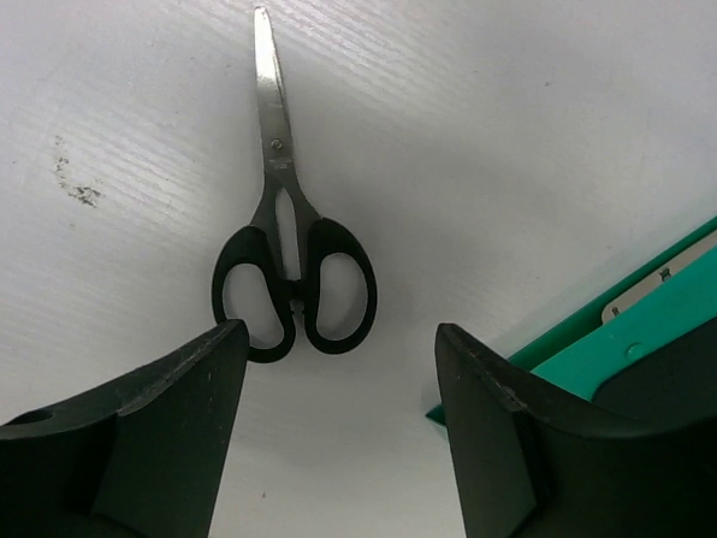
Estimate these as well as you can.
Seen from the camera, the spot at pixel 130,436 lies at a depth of 7.5 cm.
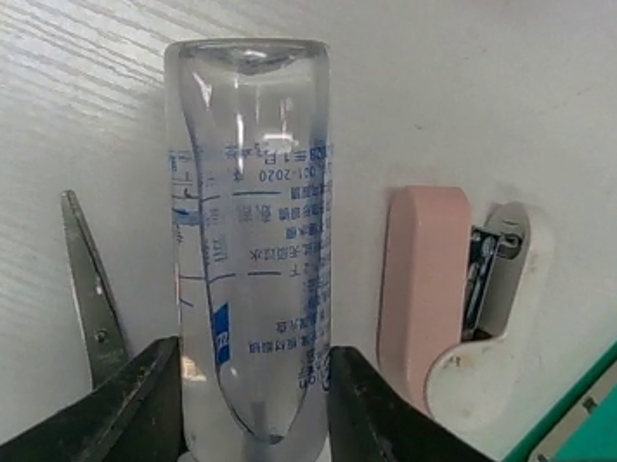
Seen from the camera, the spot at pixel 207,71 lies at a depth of 11.5 cm.
